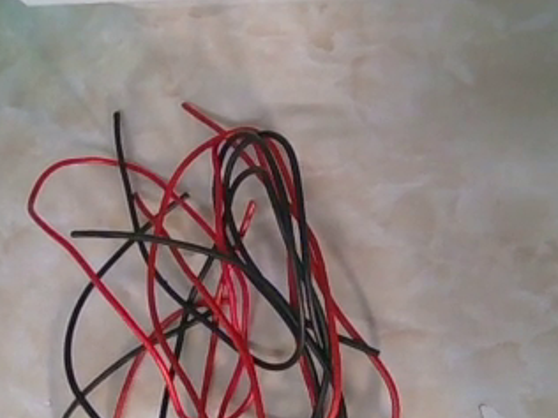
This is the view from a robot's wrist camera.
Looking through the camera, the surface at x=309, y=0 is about 14 inches away.
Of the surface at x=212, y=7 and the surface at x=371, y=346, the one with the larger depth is the surface at x=212, y=7.
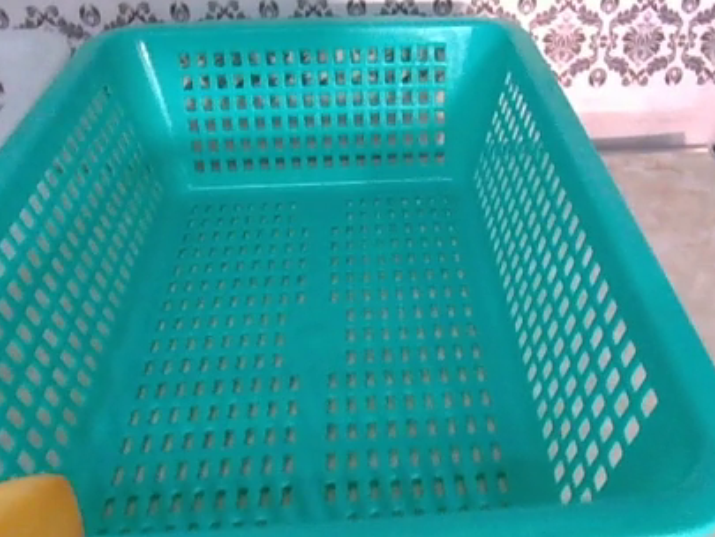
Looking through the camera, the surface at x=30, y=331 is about 11 inches away.
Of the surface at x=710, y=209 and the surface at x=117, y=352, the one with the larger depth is the surface at x=710, y=209.
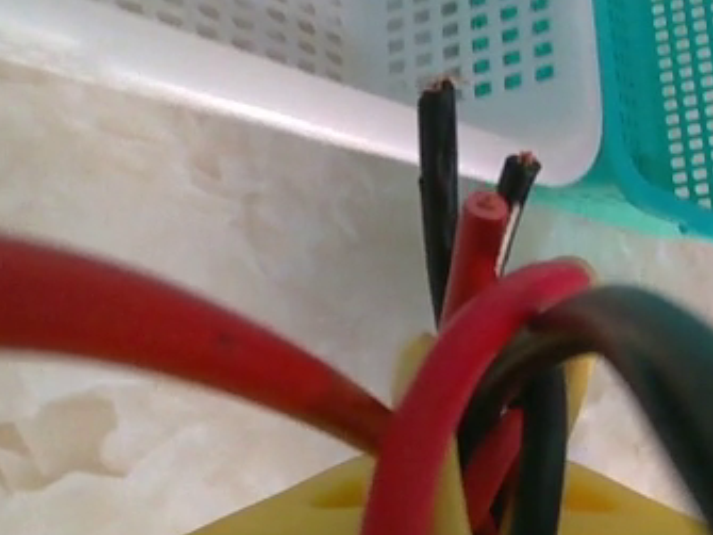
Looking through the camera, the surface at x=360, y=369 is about 14 inches away.
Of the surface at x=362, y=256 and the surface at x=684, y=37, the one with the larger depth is the surface at x=684, y=37.
